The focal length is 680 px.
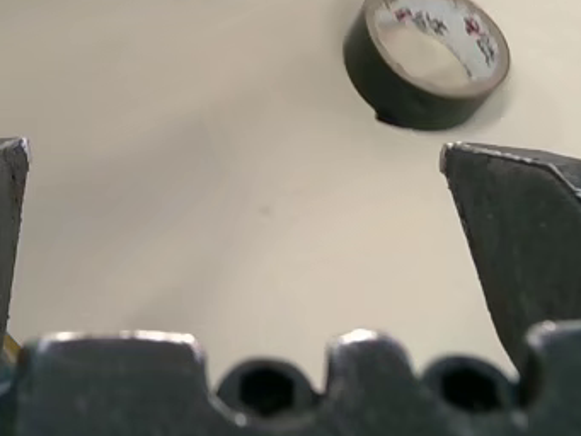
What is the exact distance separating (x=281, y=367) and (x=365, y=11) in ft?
0.57

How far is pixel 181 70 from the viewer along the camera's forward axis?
191mm

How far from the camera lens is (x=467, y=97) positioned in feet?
0.67

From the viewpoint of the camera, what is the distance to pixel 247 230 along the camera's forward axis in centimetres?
17.0

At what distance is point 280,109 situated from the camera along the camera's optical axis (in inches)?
7.69

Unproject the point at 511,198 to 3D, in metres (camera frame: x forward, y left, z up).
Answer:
(0.089, -0.027, 0.003)

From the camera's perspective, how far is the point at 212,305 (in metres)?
0.16

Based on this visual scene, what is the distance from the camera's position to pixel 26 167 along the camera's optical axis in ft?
0.32

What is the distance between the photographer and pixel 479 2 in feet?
0.77

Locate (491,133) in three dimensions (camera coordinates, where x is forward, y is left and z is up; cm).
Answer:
(20.8, -5.9, 2.6)

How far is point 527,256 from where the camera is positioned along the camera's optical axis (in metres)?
0.09

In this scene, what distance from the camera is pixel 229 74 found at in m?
0.20

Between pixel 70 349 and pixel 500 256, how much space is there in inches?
2.40

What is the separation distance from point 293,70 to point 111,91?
0.186ft

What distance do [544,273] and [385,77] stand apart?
0.13 meters

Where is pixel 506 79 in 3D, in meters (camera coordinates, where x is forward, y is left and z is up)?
(0.219, -0.067, 0.044)
